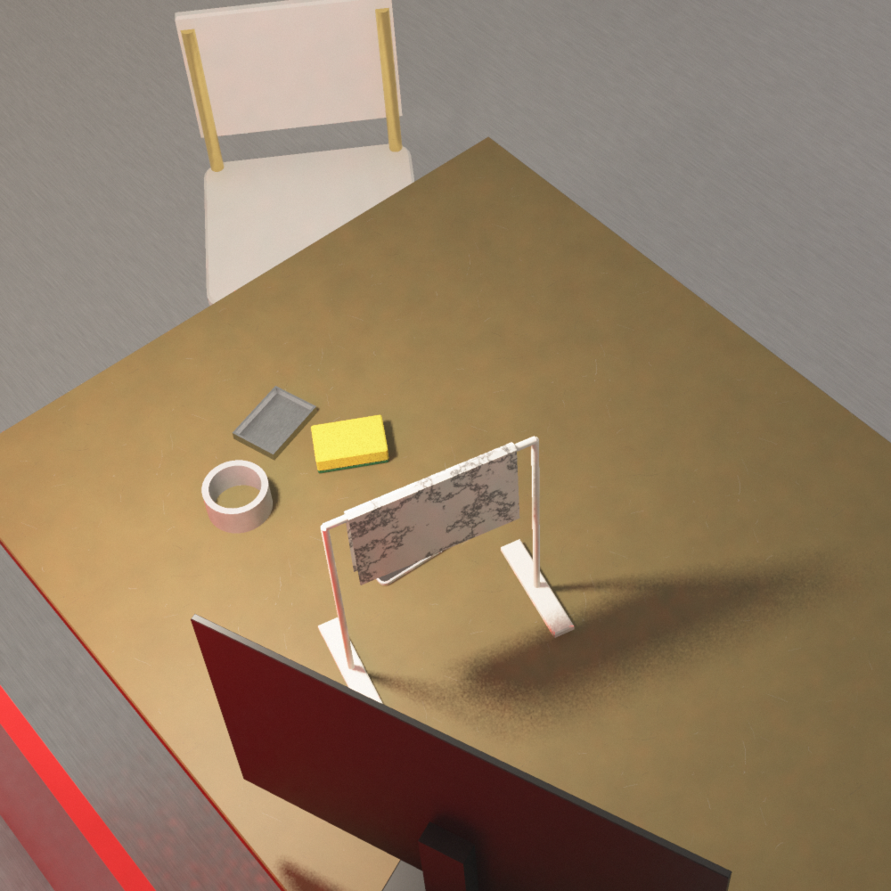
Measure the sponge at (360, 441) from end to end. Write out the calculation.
Physical span ≈ 10.4 cm
Edge pixels: (315, 449), (385, 438)
Apparent span = √((385 - 315)² + (449 - 438)²) = 71 px
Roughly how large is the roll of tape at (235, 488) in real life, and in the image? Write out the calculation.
Physical span ≈ 10.7 cm
Edge pixels: (228, 461), (246, 531)
Apparent span = √((246 - 228)² + (531 - 461)²) = 72 px
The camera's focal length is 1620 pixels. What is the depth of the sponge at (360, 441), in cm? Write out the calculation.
Depth = focal length × physical span / apparent span = 1620 × 10.4 / 71 = 237.3 cm
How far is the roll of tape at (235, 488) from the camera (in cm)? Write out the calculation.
Depth = focal length × physical span / apparent span = 1620 × 10.7 / 72 = 240.8 cm
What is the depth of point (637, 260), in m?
2.61
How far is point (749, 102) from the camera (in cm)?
416.3
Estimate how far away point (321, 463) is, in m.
2.36
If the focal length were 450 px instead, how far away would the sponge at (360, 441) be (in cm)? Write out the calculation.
Depth = focal length × physical span / apparent span = 450 × 10.4 / 71 = 65.9 cm
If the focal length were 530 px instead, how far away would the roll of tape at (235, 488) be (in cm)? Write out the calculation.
Depth = focal length × physical span / apparent span = 530 × 10.7 / 72 = 78.8 cm
